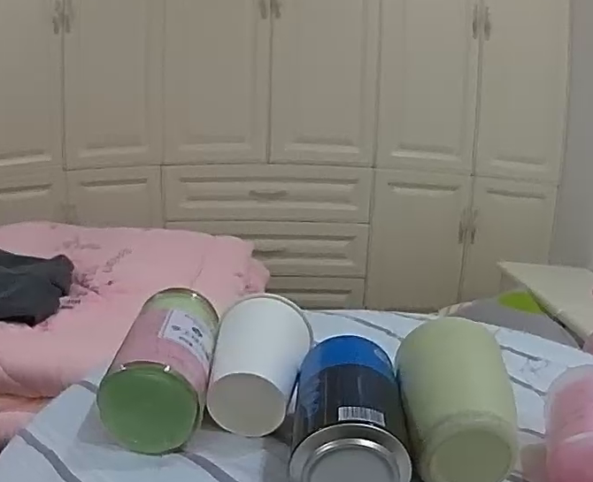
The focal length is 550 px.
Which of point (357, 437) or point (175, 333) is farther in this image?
point (175, 333)

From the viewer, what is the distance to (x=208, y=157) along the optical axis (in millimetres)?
2025

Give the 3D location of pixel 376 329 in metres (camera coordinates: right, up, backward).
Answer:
(0.077, -0.084, -0.516)

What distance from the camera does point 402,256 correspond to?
2.137 meters

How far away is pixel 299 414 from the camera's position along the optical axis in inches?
11.52

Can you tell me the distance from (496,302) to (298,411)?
1284mm

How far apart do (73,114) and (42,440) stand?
188.2 cm

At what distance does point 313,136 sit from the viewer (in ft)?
6.636

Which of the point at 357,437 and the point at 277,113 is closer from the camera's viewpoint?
the point at 357,437

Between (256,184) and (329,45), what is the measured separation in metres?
0.596

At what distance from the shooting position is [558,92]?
6.580ft

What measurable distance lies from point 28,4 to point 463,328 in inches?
84.39

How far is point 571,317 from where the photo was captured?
4.285 feet

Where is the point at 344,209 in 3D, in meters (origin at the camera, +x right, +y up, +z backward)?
(0.183, 0.124, -2.090)

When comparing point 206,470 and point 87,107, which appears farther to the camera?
point 87,107

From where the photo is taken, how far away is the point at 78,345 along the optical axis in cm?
85.0

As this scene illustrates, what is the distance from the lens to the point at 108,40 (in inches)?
74.62

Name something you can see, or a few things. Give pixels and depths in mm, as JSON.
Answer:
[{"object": "blue can", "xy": [348, 424], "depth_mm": 255}, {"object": "white paper cup", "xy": [257, 365], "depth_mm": 335}, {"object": "pink cup", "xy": [589, 442], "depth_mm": 262}, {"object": "pink-and-green cup", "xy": [157, 385], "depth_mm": 305}, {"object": "pale green cup", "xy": [458, 420], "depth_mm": 271}]
